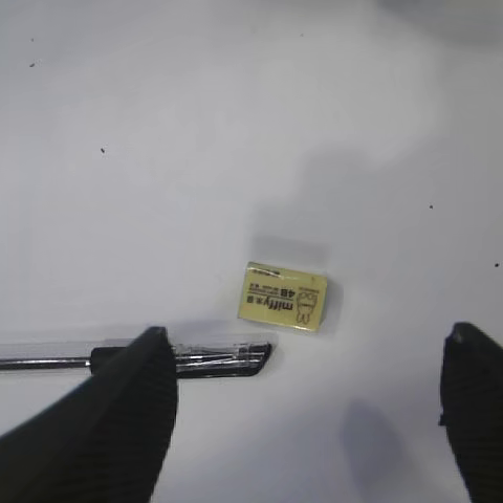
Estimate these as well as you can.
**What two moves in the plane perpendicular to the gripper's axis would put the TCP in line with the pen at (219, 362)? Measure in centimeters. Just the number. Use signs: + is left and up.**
[3.3, -5.6]

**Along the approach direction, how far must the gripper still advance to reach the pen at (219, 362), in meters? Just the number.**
0.063

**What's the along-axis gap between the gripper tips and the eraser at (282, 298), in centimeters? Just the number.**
7.1

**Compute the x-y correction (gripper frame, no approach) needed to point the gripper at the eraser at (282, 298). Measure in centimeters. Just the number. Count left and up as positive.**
[0.9, -3.2]

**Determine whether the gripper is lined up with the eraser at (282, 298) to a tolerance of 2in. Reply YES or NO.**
YES

